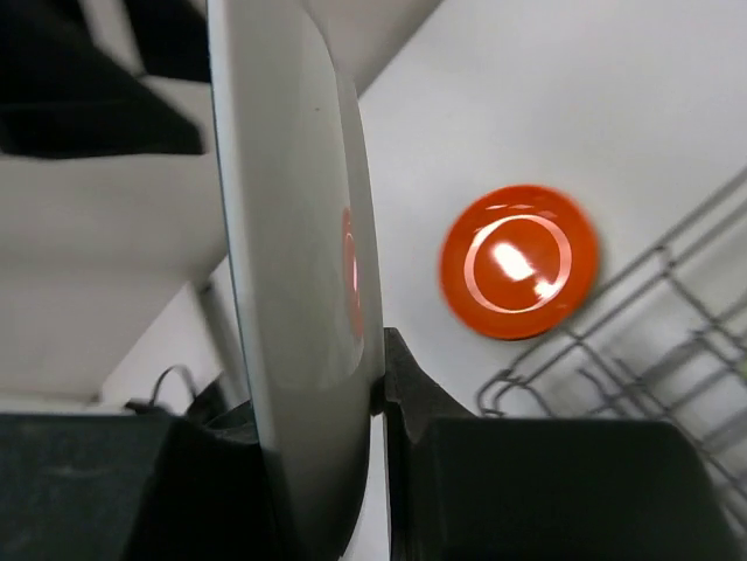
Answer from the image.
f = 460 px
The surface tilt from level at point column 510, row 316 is 17°.
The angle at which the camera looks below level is 51°.
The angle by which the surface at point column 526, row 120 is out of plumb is 90°.
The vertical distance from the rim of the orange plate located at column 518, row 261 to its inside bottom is 0.013 m.
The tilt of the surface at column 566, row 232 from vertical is 74°.
